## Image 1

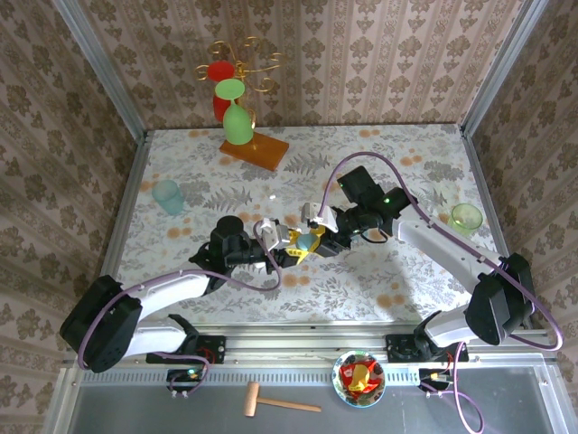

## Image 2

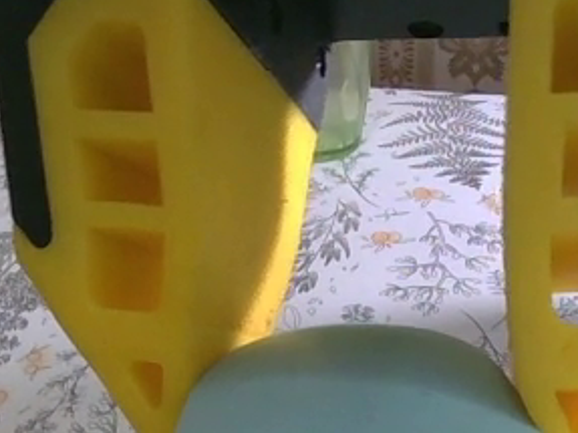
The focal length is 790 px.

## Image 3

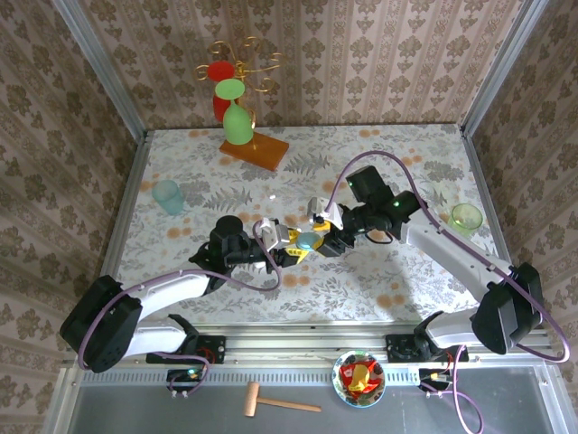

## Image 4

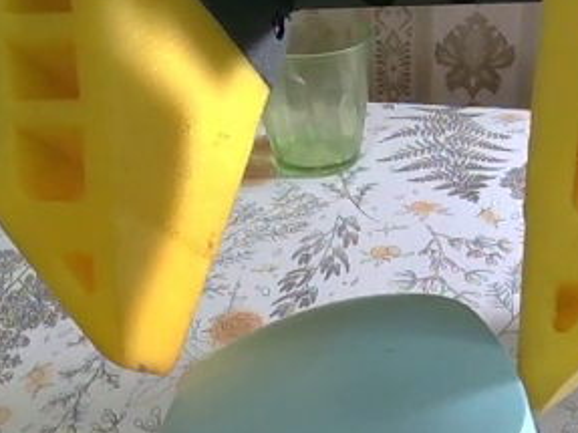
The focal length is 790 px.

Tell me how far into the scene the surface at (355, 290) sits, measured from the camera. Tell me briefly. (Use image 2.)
0.422 metres.
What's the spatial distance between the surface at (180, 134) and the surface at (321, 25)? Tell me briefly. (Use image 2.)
approx 0.057 metres
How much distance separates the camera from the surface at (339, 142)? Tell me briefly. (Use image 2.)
0.548 metres from the camera.
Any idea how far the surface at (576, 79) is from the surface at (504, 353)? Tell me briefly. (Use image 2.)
approx 0.305 metres
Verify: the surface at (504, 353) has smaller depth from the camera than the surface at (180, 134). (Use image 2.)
No.
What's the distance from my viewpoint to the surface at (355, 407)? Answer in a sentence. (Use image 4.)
I'd say 0.077 metres.
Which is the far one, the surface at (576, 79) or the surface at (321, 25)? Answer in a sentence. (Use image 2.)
The surface at (321, 25) lies farther out.
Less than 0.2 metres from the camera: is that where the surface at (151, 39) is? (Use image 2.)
Yes.
